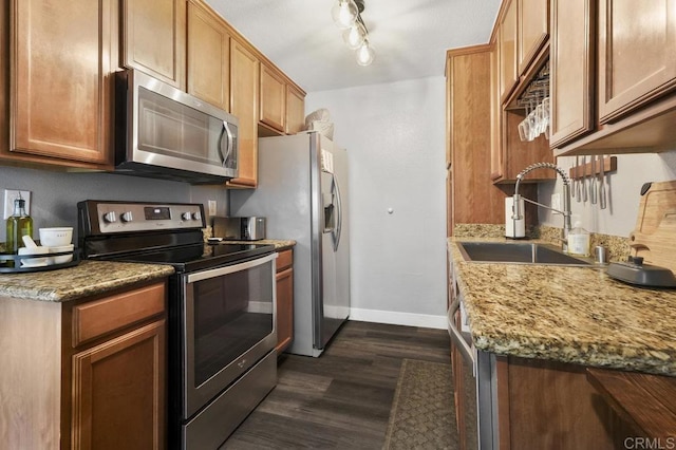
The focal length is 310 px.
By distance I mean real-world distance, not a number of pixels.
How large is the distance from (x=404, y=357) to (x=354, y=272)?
1056 mm

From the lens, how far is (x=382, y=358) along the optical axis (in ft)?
7.82

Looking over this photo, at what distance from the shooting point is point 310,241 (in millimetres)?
2416

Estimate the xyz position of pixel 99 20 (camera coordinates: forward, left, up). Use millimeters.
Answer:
(1361, 1038, 891)

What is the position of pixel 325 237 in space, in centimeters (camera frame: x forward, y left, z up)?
(253, 10, -10)

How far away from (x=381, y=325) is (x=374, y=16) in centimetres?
257

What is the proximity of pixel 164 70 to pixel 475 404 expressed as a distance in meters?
1.97

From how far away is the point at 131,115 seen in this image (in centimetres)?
140

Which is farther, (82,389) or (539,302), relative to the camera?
(82,389)

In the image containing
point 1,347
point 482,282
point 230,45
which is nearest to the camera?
point 482,282

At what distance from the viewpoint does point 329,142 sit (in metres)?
2.62

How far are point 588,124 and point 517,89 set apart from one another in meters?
0.90

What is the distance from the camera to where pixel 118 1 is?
1.43 meters

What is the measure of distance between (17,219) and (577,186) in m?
2.62

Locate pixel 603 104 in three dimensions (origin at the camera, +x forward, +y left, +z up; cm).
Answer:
(76, -65, 30)

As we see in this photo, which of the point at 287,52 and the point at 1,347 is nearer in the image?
the point at 1,347

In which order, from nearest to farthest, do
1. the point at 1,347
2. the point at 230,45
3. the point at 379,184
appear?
the point at 1,347 → the point at 230,45 → the point at 379,184

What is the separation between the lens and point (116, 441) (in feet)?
3.57

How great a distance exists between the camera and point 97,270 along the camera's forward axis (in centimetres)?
120

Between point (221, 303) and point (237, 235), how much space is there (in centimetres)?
95

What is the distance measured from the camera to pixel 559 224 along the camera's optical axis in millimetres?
1869

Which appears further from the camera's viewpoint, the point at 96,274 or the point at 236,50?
the point at 236,50

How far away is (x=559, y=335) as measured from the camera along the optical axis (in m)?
0.52
